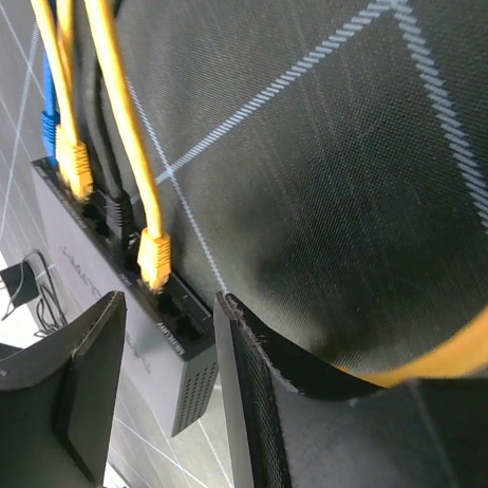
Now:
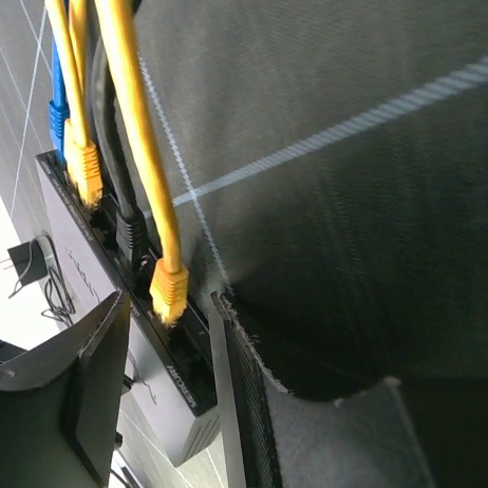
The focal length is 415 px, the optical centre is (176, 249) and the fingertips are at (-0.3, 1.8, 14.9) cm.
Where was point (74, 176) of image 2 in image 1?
[66, 175]
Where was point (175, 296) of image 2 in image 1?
[160, 259]
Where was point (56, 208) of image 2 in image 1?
[51, 207]
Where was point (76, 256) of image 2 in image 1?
[70, 250]
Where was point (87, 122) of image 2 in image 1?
[77, 123]
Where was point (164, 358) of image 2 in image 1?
[153, 317]
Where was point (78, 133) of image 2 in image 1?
[69, 134]
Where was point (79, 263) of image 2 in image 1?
[74, 256]
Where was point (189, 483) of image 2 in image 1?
[188, 472]
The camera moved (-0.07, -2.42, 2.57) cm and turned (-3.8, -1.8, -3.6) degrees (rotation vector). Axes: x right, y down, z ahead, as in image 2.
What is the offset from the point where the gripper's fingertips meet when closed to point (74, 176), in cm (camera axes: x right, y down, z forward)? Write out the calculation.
In image 1: (66, 175)
Lens distortion: small
With the camera's turn undone = (66, 175) rotated by (3.8, 1.8, 3.6) degrees = (84, 140)
Shift in y = 140 - 176 = -36 px
Pixels from centre = 140 - 249 = -109 px
Depth = (focal length × move down - pixels from centre × move ahead) / shift = (415 × (-2.42) - (-109) × 2.57) / (-36) = (-1004.3 - (-280.13)) / (-36) = -724.17 / (-36) = 20.1 cm
Right of the camera = (x - centre x) × depth / focal length = (74 - 176) × 20.1 / 415 = -4.9 cm
Down from the camera = (y - centre y) × depth / focal length = (176 - 249) × 20.1 / 415 = -3.5 cm
From the fingertips = (right, down, depth) - fingertips = (-4.9, -3.5, 20.1) - (-0.3, 1.8, 14.9) = (-4.6, -5.3, 5.2) cm
Between the fingers? no
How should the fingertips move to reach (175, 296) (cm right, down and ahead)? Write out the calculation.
In image 1: (160, 259)
Lens distortion: small
With the camera's turn undone = (160, 259) rotated by (3.8, 1.8, 3.6) degrees = (173, 231)
Shift in y = 231 - 296 = -65 px
Pixels from centre = 231 - 249 = -18 px
Depth = (focal length × move down - pixels from centre × move ahead) / shift = (415 × (-2.42) - (-18) × 2.57) / (-65) = (-1004.3 - (-46.26)) / (-65) = -958.04 / (-65) = 14.7 cm
Right of the camera = (x - centre x) × depth / focal length = (175 - 176) × 14.7 / 415 = 0.0 cm
Down from the camera = (y - centre y) × depth / focal length = (296 - 249) × 14.7 / 415 = 1.7 cm
From the fingertips = (right, down, depth) - fingertips = (0.0, 1.7, 14.7) - (-0.3, 1.8, 14.9) = (0.3, -0.1, -0.2) cm
Between the fingers? yes
